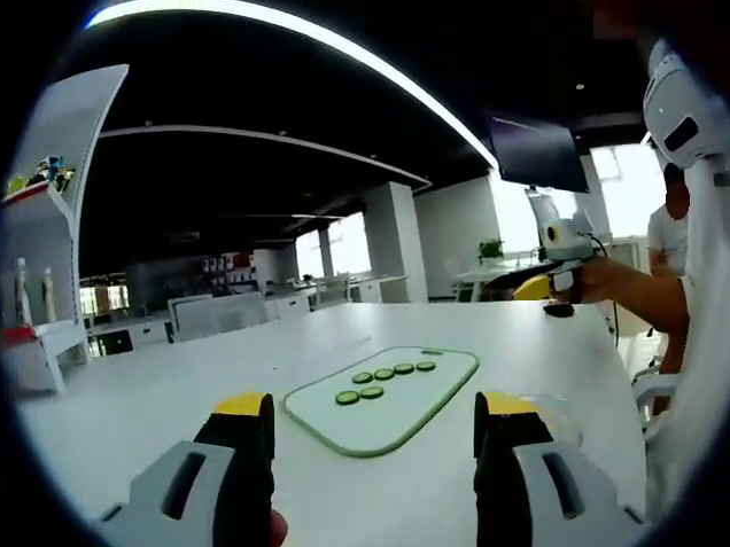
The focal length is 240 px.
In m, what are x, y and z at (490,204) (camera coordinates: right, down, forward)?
(2.519, -1.399, 4.290)

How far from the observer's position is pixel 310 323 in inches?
36.28

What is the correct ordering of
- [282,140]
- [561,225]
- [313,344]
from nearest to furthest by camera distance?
[561,225] → [313,344] → [282,140]

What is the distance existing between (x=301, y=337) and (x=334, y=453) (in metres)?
0.540

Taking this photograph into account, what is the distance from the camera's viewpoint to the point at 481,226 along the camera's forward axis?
14.718 feet

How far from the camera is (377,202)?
478.6 centimetres

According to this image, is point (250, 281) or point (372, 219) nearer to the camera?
point (372, 219)

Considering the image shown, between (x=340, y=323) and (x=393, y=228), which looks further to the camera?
(x=393, y=228)

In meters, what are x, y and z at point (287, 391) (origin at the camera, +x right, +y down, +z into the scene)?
(-0.126, 0.190, 0.346)

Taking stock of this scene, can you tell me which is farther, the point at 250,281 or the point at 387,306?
the point at 250,281

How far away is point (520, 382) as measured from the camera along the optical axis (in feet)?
0.834

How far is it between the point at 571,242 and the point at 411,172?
4424mm

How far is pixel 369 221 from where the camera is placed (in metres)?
5.000

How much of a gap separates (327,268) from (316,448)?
570.7 cm

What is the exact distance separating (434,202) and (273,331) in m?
5.116

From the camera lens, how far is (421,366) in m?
0.367

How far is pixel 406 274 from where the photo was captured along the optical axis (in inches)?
176.58

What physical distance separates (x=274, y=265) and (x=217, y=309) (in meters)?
5.174

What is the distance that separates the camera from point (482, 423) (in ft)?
0.260

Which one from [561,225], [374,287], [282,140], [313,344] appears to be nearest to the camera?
[561,225]

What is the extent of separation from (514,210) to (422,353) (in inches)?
184.20

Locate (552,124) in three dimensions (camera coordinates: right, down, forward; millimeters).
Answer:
(902, -734, 740)

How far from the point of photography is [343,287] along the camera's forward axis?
295.9 cm
